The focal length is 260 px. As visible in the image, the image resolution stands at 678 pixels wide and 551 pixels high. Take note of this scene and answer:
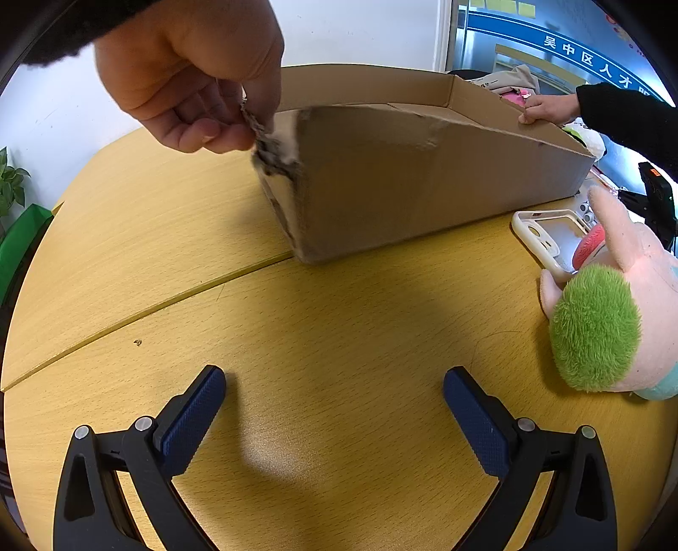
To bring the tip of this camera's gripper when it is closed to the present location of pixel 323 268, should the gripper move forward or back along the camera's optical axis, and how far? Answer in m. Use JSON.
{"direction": "forward", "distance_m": 0.025}

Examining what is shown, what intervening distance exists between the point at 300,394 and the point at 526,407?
0.12 meters

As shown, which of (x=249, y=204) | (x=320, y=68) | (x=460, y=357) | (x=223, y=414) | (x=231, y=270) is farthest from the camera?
(x=320, y=68)

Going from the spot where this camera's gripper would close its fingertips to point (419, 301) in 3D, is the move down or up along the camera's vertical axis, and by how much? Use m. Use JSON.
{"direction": "up", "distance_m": 0.029}

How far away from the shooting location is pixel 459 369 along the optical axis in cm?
10.4

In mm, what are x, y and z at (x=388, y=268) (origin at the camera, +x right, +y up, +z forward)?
(33, 15, 158)

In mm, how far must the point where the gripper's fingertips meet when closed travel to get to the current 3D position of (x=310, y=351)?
14

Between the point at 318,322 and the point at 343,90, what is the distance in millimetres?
374

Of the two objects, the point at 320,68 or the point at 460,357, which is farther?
the point at 320,68

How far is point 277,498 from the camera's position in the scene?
0.271 feet

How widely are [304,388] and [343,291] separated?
0.192 ft

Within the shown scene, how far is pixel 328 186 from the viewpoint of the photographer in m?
0.11

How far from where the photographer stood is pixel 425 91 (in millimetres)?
362

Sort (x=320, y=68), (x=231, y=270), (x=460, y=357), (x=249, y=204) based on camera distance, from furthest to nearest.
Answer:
(x=320, y=68) > (x=249, y=204) > (x=231, y=270) > (x=460, y=357)

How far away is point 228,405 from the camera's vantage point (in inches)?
4.16

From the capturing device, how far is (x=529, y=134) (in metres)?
0.30

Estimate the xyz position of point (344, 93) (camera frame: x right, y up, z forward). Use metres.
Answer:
(0.015, 0.309, 0.318)

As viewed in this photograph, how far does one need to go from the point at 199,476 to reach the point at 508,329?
187 millimetres

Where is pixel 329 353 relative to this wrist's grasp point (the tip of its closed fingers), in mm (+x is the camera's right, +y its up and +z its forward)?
(-3, 5, -6)

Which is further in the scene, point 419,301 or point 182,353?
point 419,301

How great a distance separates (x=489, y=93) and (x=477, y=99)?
0.03 meters

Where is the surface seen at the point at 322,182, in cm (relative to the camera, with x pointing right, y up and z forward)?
(-0.5, 4.8, 10.7)

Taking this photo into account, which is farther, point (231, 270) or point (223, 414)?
point (231, 270)

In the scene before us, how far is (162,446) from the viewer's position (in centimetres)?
5.6

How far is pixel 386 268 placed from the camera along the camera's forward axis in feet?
0.52

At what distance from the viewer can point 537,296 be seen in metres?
0.15

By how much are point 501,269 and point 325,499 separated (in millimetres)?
183
